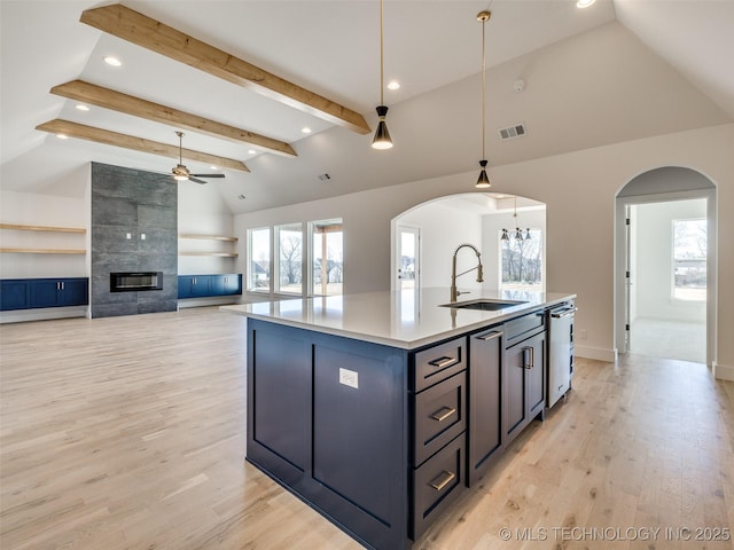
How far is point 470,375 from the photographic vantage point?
177 cm

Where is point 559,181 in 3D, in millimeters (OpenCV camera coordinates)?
(2538, -1235, 4703)

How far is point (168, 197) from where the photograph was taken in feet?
28.1

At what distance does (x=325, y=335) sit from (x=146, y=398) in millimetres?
2471

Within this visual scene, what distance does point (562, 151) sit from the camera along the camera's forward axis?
4.61 metres

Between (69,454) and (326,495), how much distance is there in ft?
5.89

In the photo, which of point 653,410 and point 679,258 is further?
point 679,258

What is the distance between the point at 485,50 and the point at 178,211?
8.21m

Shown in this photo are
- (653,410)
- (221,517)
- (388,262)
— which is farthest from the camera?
(388,262)

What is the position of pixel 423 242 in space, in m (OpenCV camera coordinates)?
(1.27, -0.73, 7.95)

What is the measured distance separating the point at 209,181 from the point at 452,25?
790cm

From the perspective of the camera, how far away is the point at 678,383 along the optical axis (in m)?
3.58

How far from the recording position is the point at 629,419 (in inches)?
109

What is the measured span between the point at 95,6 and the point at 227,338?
422cm

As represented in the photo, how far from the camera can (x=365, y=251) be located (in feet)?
23.4

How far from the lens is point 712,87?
126 inches

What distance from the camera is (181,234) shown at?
915 centimetres

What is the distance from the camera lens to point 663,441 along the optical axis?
2.44 metres

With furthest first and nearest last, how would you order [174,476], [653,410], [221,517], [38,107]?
[38,107] > [653,410] > [174,476] > [221,517]

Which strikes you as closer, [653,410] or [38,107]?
[653,410]

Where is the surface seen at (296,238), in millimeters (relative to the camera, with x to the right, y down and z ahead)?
(-1798, -921, 9078)

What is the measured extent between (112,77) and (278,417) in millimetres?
4625

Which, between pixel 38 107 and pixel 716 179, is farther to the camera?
pixel 38 107
